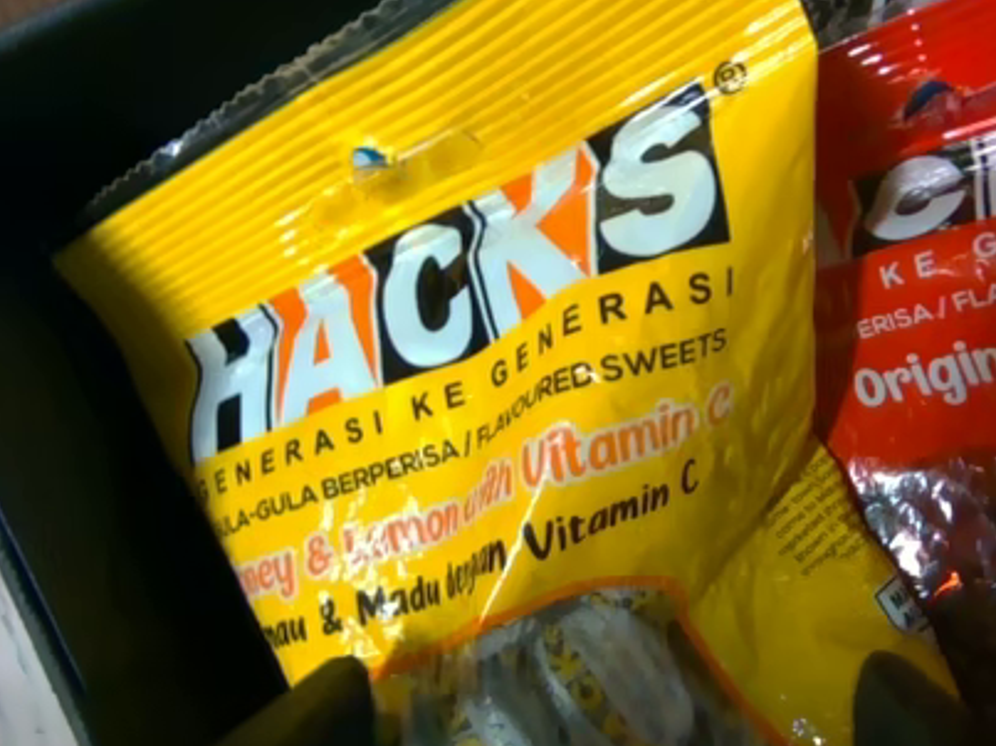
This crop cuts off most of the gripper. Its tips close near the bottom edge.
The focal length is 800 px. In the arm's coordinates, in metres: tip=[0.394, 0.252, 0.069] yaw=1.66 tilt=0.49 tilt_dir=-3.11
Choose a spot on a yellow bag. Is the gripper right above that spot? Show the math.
Yellow bag: pixel (453, 300)
Where the gripper would land: (601, 717)
Error right in the picture ≈ -0.019 m
Error up in the picture ≈ 0.050 m
Picture right, in the arm's axes = (cos(yaw), sin(yaw)) = (cos(1.66), sin(1.66)) = (-0.089, 0.996)
Picture up, in the arm's axes = (-sin(yaw), cos(yaw)) = (-0.996, -0.089)
Move = error right * picture right + error up * picture up = -0.019 * (-0.089, 0.996) + 0.050 * (-0.996, -0.089) = (-0.048, -0.023) m
Goal = tip + move = (0.394, 0.252) + (-0.048, -0.023) = (0.346, 0.229) m
Length of the move = sqrt((-0.048)^2 + (-0.023)^2) = 0.053 m
Lined up (within 0.02 m)? 0.053 >= 0.02, so no
